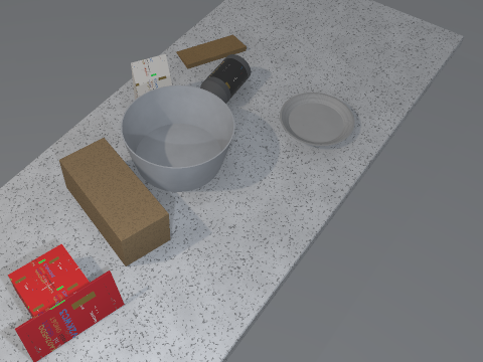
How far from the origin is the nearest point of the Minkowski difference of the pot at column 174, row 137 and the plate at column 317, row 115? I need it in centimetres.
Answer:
About 13.1cm.
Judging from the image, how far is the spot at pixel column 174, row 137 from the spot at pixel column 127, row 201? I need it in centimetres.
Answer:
About 24.6cm.
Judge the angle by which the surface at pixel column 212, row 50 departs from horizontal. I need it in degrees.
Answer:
About 10 degrees.
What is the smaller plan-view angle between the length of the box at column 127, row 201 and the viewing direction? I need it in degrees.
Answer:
About 43 degrees.
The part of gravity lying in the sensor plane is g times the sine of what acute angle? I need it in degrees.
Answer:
About 38 degrees.
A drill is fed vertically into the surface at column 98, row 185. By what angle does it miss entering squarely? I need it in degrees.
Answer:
About 0 degrees.
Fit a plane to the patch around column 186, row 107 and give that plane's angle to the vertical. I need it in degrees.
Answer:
About 12 degrees.
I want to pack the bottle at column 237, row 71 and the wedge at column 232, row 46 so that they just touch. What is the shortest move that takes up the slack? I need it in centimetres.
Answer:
About 5.1cm.
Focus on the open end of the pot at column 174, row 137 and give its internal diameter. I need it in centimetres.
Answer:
About 21.1cm.
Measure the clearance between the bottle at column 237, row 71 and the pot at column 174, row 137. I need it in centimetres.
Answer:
About 2.2cm.
